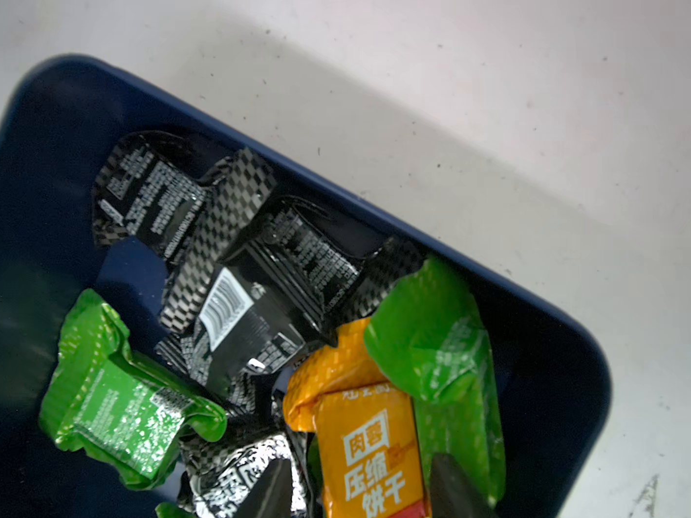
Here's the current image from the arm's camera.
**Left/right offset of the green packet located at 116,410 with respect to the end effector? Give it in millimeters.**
left by 101 mm

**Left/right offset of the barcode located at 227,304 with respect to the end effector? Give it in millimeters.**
left by 45 mm

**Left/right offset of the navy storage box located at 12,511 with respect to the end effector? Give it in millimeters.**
left by 165 mm

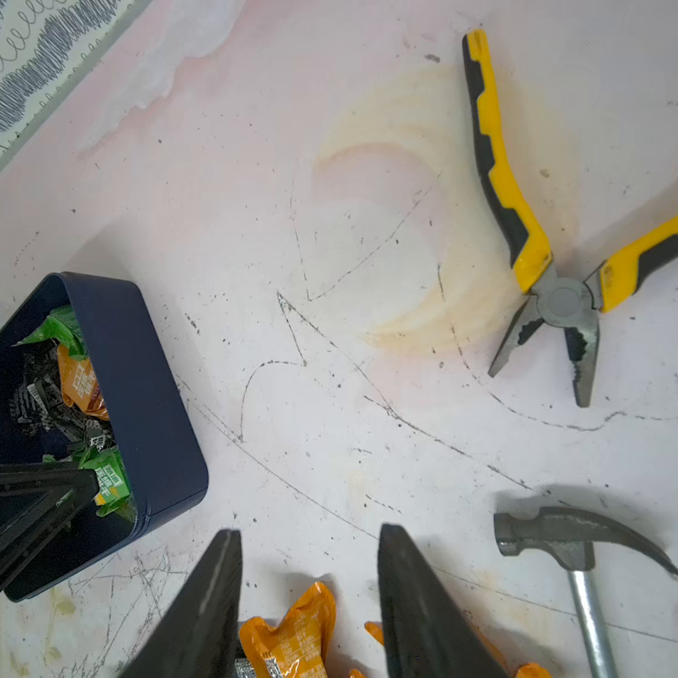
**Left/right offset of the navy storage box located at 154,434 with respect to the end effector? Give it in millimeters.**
left by 104 mm

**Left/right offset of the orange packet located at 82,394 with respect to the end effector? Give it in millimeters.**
left by 162 mm

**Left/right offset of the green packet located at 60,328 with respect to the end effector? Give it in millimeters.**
left by 181 mm

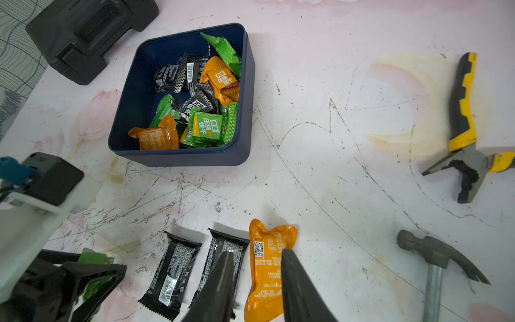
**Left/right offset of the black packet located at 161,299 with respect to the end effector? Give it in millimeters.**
left by 107 mm

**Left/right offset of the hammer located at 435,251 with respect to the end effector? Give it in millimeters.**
right by 170 mm

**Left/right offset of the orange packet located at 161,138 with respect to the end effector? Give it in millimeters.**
left by 136 mm

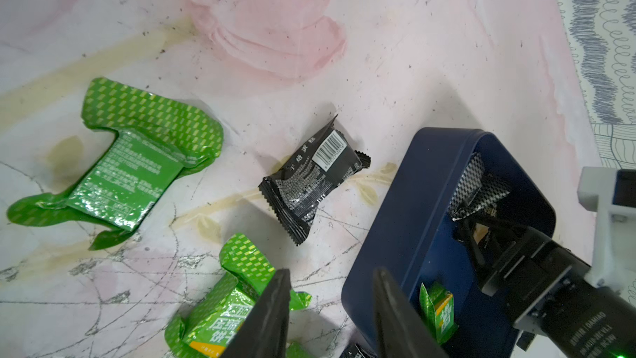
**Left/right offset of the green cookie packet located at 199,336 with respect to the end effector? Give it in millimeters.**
left by 81 mm

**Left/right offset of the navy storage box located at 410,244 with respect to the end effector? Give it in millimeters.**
right by 59 mm

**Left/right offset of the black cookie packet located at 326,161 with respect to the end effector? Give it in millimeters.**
left by 4 mm

